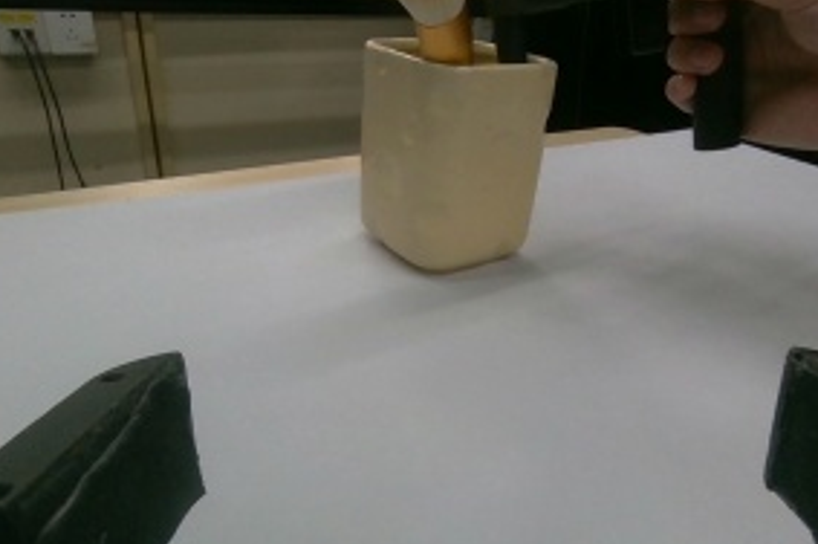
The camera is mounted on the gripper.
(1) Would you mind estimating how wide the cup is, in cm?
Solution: 9.8
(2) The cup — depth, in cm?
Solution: 30.6
